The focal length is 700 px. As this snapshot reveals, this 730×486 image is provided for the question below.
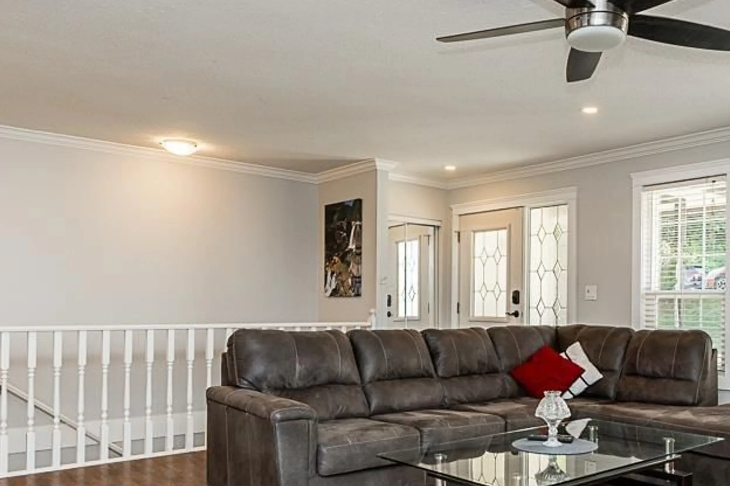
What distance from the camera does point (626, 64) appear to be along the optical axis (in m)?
3.78

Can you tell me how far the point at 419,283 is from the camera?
758 cm

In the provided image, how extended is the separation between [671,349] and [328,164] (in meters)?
3.75

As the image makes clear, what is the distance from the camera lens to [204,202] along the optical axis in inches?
274

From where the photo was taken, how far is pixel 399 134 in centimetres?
564

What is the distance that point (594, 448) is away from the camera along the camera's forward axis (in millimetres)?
3032

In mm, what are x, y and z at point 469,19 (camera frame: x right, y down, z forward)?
(510, -1037, 3338)

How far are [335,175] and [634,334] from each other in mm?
3543

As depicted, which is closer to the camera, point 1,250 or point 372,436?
point 372,436

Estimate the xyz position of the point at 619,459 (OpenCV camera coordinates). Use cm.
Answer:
(112, 96, 289)

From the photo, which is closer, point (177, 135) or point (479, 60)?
point (479, 60)

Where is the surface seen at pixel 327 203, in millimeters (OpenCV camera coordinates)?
(-327, -391, 7480)

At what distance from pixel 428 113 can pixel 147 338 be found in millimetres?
2975

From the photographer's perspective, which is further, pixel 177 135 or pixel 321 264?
pixel 321 264

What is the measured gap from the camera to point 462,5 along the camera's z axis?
3.18 m

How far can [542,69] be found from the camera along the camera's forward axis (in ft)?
13.0

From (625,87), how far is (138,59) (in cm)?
278

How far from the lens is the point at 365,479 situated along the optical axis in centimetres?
362

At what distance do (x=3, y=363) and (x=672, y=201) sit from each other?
4.92 meters

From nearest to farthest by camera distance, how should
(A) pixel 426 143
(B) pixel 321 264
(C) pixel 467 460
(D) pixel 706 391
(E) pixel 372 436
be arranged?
(C) pixel 467 460 < (E) pixel 372 436 < (D) pixel 706 391 < (A) pixel 426 143 < (B) pixel 321 264

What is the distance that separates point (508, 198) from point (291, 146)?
6.97 ft

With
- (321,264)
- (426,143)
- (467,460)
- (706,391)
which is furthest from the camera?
(321,264)

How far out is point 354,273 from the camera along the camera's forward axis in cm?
690
